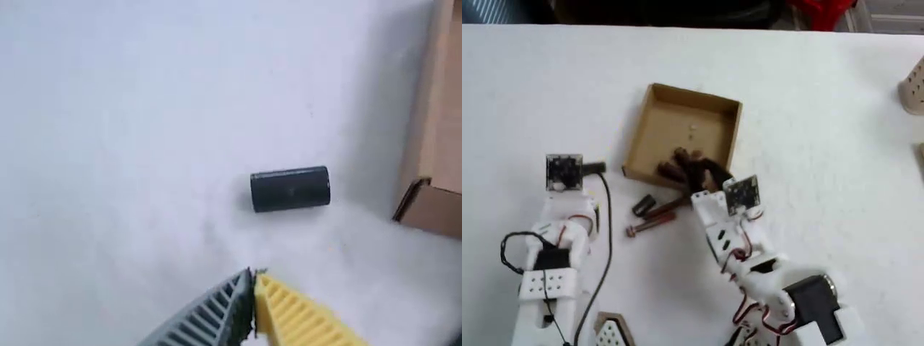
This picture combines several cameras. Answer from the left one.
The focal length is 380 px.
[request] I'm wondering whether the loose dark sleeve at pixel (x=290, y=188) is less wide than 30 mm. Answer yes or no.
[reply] yes
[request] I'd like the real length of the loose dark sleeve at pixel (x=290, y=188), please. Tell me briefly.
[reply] close to 35 mm
